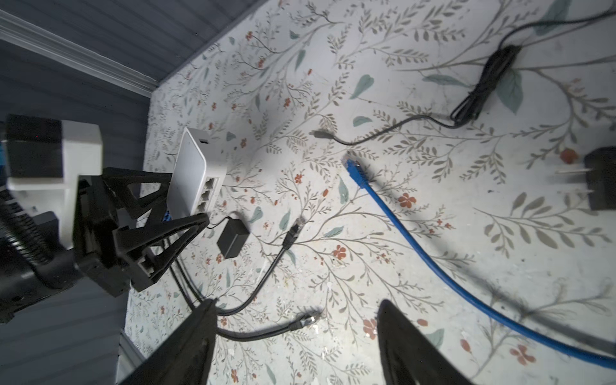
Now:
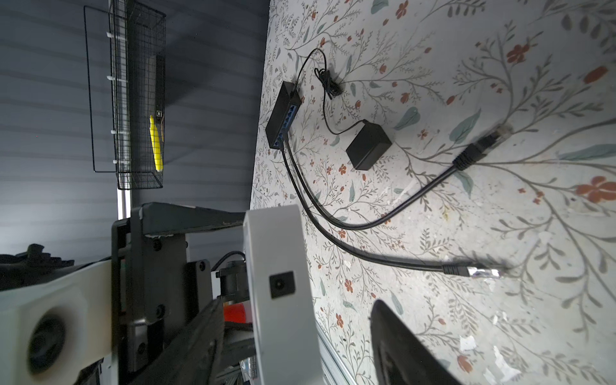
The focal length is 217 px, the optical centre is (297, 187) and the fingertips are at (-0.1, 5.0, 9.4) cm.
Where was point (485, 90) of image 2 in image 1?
[289, 198]
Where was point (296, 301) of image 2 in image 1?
out of view
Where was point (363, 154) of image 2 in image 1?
[229, 244]
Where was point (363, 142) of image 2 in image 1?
[228, 235]
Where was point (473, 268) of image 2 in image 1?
[303, 319]
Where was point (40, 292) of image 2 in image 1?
out of view
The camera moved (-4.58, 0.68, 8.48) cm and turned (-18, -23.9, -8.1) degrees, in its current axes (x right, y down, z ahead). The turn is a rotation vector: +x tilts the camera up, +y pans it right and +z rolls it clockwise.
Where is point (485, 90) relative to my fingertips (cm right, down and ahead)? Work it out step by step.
Match in image 1: (289, 198)
Lens distortion: small
With the camera's turn undone = (289, 198) rotated by (18, 23.9, 8.1) degrees = (389, 131)
Parallax in x = 389 - 485 = -96 px
Pixels from centre = 389 - 297 = 92 px
Depth = (focal length · move right - pixels from centre · move ahead) / parallax = (217 · (-4.58) - 92 · 8.48) / (-96) = (-993.86 - 780.16) / (-96) = -1774.02 / (-96) = 18.5 cm
Right of the camera ≈ 16.2 cm
Down from the camera ≈ -7.7 cm
From the fingertips = (right, down, depth) - fingertips = (16.2, -7.7, 18.5) - (-0.1, 5.0, 9.4) = (16.3, -12.7, 9.1) cm
Is that point where the fingertips would close? no
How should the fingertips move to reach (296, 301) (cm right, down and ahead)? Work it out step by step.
Match in image 1: out of view, so can't triangulate
Estimated depth ≈ 8.3 cm
Right of the camera ≈ 0.0 cm
Down from the camera ≈ 4.1 cm
From the fingertips = (right, down, depth) - fingertips = (0.0, 4.1, 8.3) - (-0.1, 5.0, 9.4) = (0.1, -0.9, -1.1) cm
Is that point where the fingertips would close? maybe
